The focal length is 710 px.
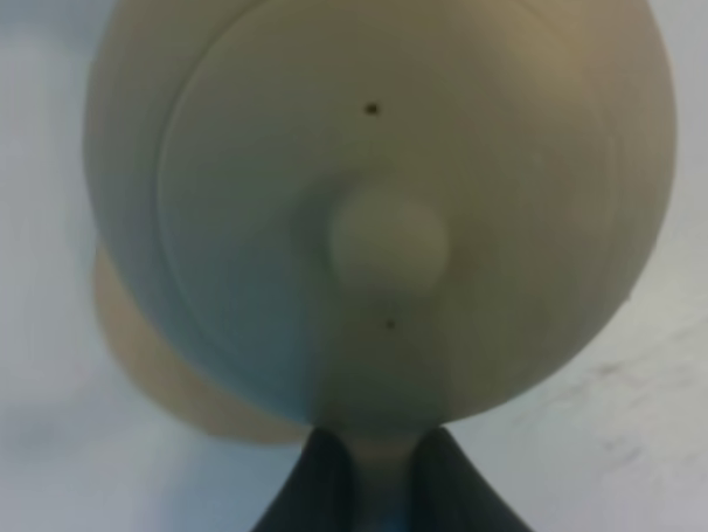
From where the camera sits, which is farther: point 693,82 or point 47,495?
point 47,495

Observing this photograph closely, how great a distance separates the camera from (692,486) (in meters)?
0.269

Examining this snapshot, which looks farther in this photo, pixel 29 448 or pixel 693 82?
pixel 29 448

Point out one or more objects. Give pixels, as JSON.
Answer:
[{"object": "teapot", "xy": [381, 197]}]

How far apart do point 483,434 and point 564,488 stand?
1.48 inches

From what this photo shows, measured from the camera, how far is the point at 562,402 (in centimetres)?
26.5

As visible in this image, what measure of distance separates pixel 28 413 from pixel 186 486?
2.99 inches

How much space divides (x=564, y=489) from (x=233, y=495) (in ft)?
0.445

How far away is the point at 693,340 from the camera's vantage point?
25.2 cm

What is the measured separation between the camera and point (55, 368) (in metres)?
0.302

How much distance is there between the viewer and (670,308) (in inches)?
9.84

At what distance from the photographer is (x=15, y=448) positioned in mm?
320

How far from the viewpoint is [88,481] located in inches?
12.49

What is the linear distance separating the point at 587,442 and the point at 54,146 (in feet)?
0.744

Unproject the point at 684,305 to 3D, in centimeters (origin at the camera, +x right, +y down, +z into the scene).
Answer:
(11.5, 1.4, 24.9)

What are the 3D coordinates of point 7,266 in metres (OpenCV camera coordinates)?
(-0.140, 0.000, 0.291)

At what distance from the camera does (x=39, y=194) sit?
0.275 meters
